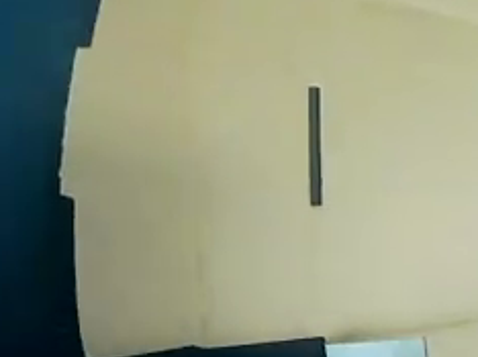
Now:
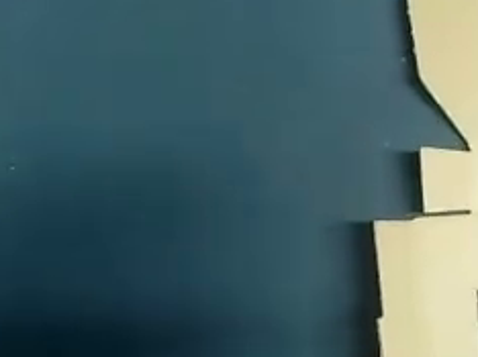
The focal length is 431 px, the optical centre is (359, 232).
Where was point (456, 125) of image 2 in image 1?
out of view
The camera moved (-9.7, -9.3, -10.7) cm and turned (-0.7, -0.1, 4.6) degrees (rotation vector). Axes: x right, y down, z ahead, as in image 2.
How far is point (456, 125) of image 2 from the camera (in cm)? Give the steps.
Match in image 1: out of view, so can't triangulate
Estimated depth ≈ 25.7 cm
